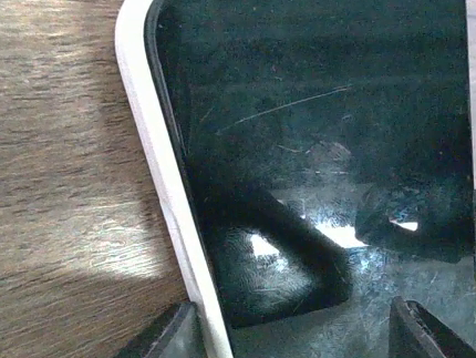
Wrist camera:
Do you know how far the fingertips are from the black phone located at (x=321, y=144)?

4.1 centimetres from the fingertips.

